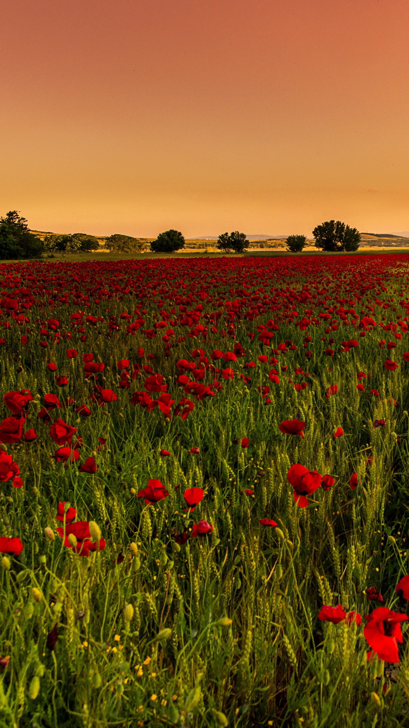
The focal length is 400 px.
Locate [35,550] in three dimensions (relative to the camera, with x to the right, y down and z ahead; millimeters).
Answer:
(-615, 675, 1448)

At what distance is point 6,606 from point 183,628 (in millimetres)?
516

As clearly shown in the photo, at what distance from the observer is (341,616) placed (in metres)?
0.94

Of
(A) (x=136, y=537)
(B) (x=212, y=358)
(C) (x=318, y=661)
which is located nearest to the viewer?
(C) (x=318, y=661)

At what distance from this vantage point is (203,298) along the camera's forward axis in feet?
19.7

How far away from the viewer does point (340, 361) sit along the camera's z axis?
392 centimetres

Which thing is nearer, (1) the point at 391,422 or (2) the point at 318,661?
(2) the point at 318,661

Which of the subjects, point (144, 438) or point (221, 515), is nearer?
point (221, 515)

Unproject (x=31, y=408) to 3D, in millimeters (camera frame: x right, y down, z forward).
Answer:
(-1132, 291, 2611)

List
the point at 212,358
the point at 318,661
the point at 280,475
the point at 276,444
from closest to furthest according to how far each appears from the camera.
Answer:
the point at 318,661 → the point at 280,475 → the point at 276,444 → the point at 212,358

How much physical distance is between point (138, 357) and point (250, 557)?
9.89 feet

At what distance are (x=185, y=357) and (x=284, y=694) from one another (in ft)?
9.33

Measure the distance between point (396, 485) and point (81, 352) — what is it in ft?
10.1

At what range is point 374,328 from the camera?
5.20 metres

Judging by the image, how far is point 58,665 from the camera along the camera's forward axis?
105 centimetres

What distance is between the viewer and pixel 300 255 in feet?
134

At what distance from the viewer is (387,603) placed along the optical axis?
3.87 ft

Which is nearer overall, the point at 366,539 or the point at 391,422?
the point at 366,539

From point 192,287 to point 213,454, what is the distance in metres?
6.27

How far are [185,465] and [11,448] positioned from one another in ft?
2.98

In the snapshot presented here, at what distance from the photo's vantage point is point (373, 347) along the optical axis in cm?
428

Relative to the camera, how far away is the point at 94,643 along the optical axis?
1.02 meters

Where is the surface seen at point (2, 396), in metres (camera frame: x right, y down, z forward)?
(-1.40, 0.22, 2.76)
